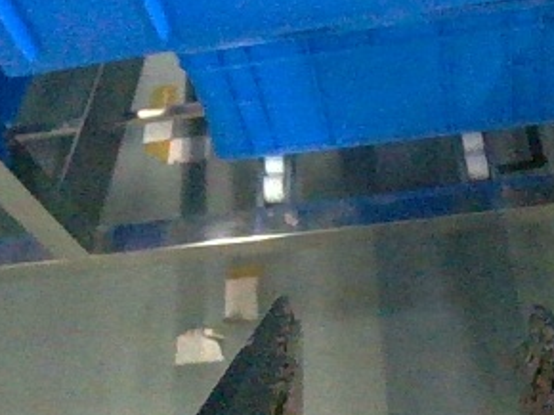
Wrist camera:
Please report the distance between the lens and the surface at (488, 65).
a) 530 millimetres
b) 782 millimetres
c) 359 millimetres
b)
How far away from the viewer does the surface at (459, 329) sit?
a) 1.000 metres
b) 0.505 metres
a)
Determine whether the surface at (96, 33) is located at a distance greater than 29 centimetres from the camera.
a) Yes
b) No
a)
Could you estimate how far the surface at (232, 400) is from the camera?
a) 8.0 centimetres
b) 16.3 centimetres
a)
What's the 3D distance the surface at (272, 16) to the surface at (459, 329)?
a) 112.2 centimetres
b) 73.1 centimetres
b)
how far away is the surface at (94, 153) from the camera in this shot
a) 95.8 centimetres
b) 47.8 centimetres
a)
